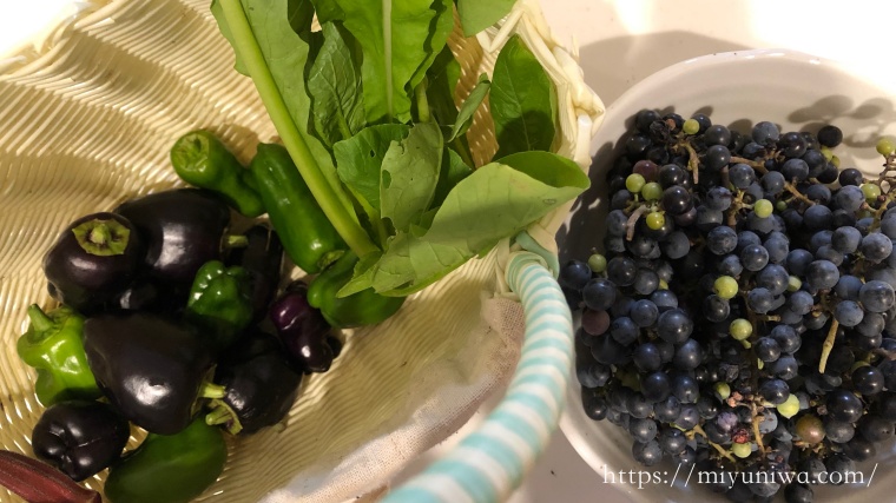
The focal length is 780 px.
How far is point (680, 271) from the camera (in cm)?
35.7
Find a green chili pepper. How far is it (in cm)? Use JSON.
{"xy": [295, 211], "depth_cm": 40.0}
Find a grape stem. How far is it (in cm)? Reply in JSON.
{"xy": [765, 171], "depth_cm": 35.2}
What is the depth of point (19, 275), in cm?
36.3
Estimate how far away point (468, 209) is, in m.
0.271
